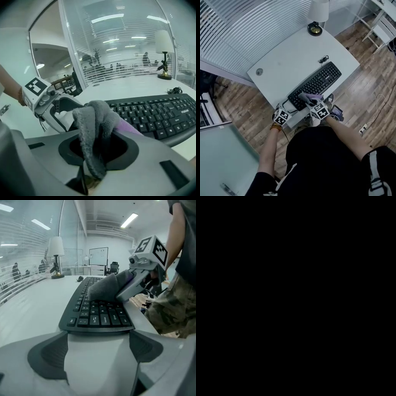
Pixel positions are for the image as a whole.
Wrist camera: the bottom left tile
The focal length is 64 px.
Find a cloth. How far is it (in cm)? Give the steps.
Position in the image: (104, 287)
Edge pixels: (105, 277), (116, 296)
Span in the image = sqrt((116 - 105)**2 + (296 - 277)**2) = 22 px
Real span ~ 5.1 cm
Depth = focal length * real span / span in the image = 64 * 5.1 / 22 = 14.8 cm
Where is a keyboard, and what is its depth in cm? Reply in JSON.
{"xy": [95, 314], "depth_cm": 12.5}
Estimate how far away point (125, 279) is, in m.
0.143
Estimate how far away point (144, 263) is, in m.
0.127
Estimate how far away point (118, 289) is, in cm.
15.2
